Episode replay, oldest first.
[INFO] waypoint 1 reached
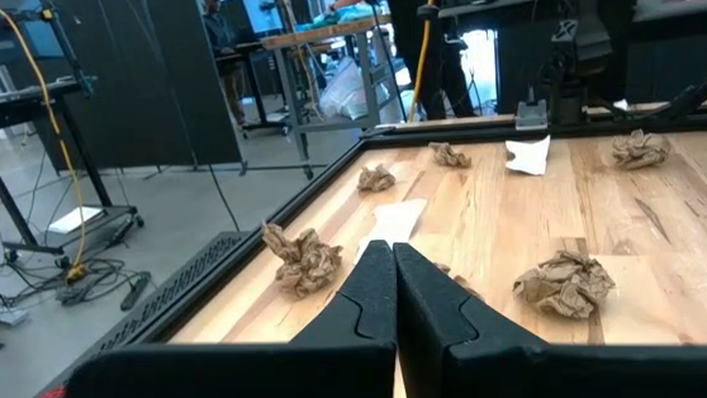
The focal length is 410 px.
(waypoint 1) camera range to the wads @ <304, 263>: 1.4 ft
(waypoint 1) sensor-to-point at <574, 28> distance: 2.0 ft
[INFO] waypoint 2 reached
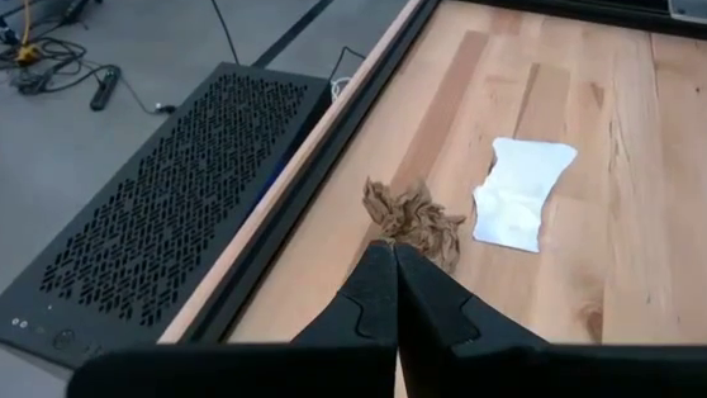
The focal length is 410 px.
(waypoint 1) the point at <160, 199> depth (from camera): 11.2 ft
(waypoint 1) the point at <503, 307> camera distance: 1.1 ft
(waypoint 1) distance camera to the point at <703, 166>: 1.7 ft
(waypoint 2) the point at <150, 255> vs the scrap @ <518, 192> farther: the point at <150, 255>
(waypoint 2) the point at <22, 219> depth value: 4.6 ft
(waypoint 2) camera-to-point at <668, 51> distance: 1.6 ft
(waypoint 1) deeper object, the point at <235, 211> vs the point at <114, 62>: the point at <114, 62>
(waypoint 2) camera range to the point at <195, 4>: 8.0 ft
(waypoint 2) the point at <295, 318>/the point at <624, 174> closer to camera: the point at <295, 318>
